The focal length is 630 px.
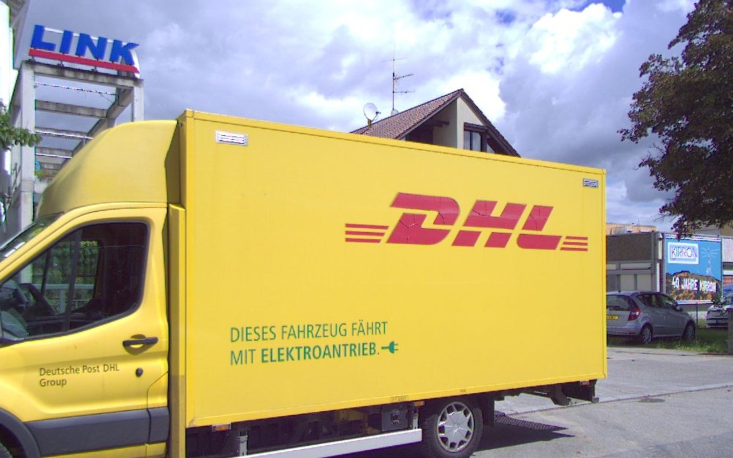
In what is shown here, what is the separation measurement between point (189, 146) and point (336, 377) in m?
2.03

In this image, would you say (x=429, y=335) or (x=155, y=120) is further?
(x=429, y=335)

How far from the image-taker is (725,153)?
743 inches

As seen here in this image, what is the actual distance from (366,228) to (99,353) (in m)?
2.25

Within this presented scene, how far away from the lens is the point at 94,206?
165 inches

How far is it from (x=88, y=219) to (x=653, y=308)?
734 inches

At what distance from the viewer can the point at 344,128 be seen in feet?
16.8

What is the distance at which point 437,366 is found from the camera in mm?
5497

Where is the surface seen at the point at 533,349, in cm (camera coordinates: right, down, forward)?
(165, 115, 622)

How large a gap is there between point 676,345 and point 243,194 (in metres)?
15.1

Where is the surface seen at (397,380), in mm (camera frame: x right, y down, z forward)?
(263, 1233, 5274)

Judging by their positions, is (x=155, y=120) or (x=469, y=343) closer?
(x=155, y=120)

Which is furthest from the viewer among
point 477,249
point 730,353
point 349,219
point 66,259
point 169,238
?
point 730,353

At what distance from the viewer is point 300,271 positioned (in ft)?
15.9

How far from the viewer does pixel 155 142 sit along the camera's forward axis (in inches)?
175

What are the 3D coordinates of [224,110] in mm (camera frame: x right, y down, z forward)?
(-1033, -826, 4589)

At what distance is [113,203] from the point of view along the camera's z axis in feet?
13.9

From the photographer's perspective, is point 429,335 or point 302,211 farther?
point 429,335

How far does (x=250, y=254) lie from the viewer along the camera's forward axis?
4616 mm

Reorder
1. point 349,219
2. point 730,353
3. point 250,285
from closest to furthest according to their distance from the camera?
point 250,285 < point 349,219 < point 730,353

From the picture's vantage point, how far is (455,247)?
18.8 feet

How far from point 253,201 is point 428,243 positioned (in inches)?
65.9

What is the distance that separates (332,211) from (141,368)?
73.2 inches
